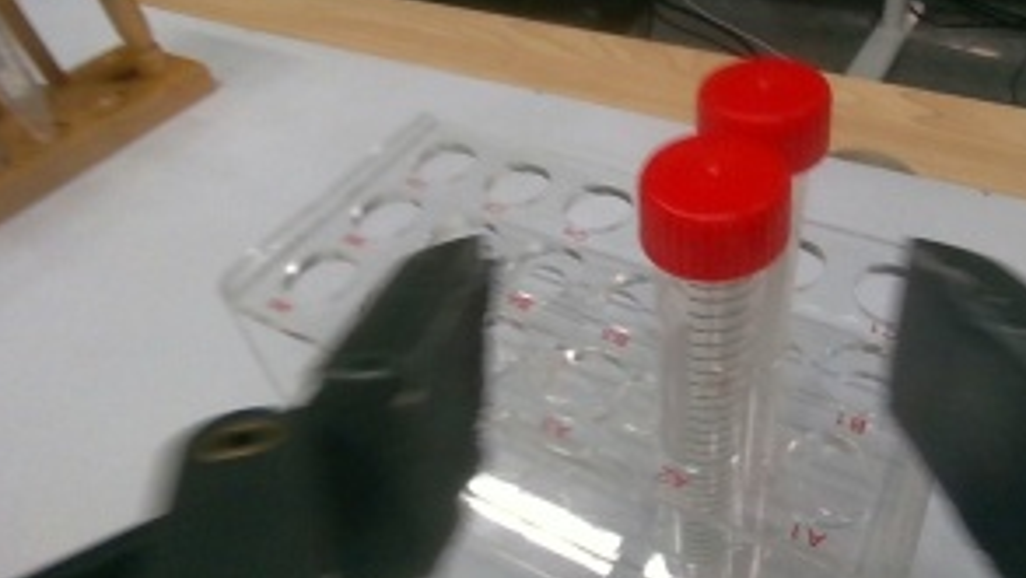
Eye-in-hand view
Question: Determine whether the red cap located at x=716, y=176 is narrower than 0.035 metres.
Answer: yep

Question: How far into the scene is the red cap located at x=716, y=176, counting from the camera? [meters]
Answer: Somewhere near 0.102 metres.

